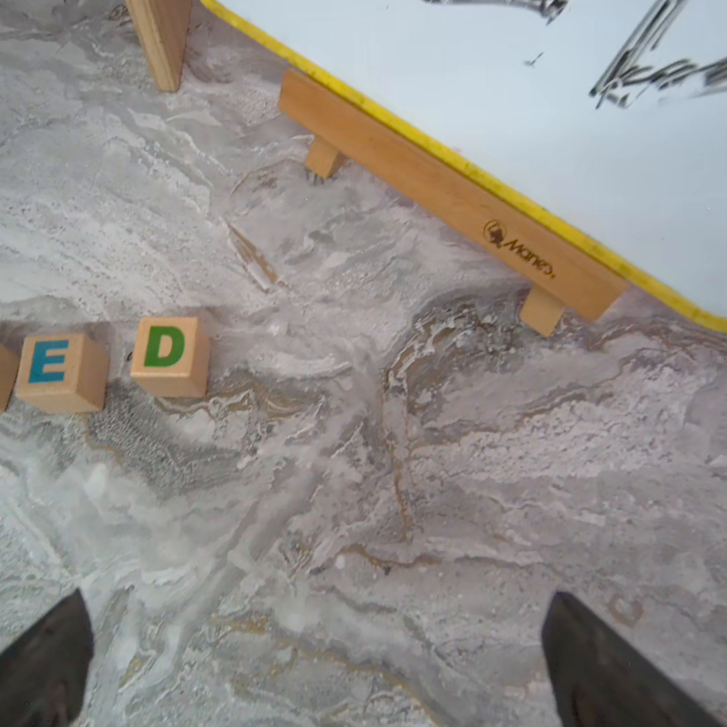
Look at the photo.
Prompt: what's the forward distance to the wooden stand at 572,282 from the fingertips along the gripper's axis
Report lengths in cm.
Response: 13.1

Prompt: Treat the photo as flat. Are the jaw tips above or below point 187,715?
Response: above

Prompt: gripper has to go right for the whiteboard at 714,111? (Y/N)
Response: Y

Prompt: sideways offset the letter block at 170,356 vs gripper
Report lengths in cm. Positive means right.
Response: -6.7

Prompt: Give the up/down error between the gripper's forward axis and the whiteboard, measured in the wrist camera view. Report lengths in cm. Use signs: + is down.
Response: -8.8

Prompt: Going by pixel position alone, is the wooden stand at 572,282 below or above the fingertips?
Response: above

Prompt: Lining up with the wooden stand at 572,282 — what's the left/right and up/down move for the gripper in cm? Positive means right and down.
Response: [+11.2, -2.6]

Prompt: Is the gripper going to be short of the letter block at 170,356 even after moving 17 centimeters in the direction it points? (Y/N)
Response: N

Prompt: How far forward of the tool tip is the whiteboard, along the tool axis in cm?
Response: 12.4

